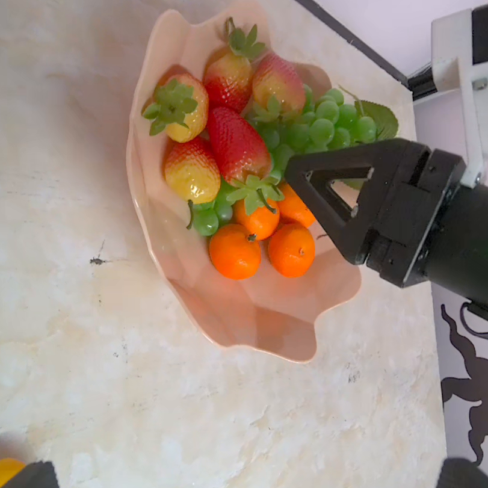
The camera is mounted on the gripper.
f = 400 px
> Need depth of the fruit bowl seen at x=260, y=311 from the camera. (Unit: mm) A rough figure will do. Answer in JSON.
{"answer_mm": 323}
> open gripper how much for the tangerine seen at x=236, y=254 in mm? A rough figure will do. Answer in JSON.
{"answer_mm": 41}
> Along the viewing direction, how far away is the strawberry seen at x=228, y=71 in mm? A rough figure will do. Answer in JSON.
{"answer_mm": 292}
